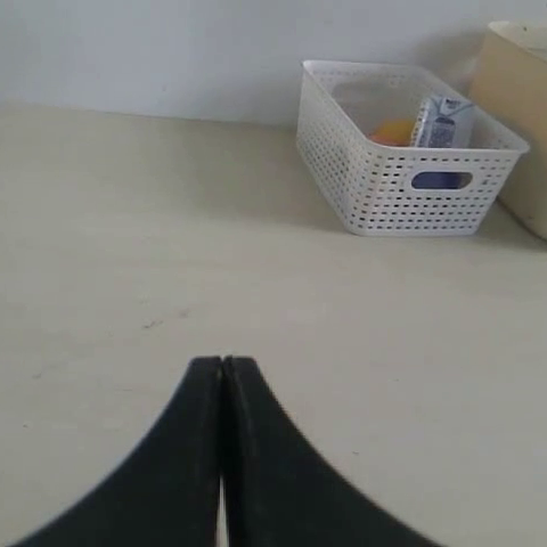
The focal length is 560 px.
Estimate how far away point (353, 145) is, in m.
0.467
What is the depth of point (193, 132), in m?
0.637
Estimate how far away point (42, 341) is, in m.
0.354
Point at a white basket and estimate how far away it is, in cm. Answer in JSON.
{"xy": [364, 177], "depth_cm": 46.1}
